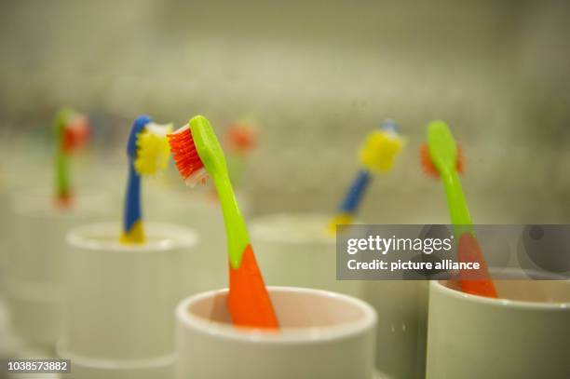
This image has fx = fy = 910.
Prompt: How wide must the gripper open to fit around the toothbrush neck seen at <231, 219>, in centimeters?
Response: 0.8

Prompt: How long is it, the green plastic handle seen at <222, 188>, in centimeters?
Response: 6.3

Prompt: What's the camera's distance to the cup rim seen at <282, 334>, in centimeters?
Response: 31.8

